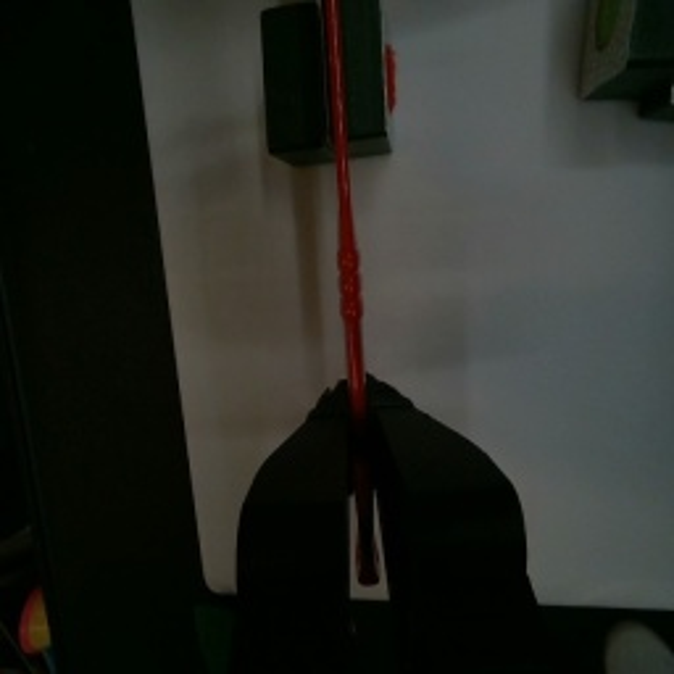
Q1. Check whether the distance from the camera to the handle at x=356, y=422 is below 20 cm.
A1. Yes

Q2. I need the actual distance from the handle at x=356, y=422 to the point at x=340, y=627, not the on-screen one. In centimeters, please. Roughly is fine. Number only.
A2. 5

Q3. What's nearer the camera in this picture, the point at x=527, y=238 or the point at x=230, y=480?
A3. point at x=527, y=238

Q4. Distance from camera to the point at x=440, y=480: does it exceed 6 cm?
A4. Yes

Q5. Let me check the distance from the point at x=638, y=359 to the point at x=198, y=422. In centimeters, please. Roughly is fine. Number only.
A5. 18

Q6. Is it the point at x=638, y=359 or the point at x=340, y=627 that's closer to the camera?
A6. point at x=340, y=627

